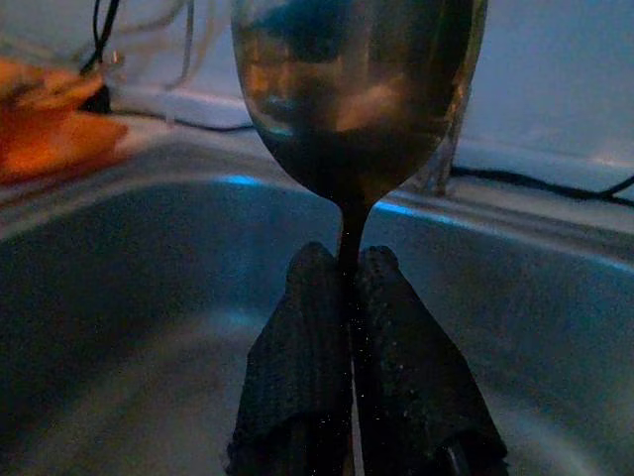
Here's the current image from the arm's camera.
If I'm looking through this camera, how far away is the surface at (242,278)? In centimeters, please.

The camera is 37.5 centimeters from the surface at (242,278).

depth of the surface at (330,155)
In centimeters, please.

Its depth is about 9.5 centimeters.

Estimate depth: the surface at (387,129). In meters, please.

Approximately 0.092 meters.

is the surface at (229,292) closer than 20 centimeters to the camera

No

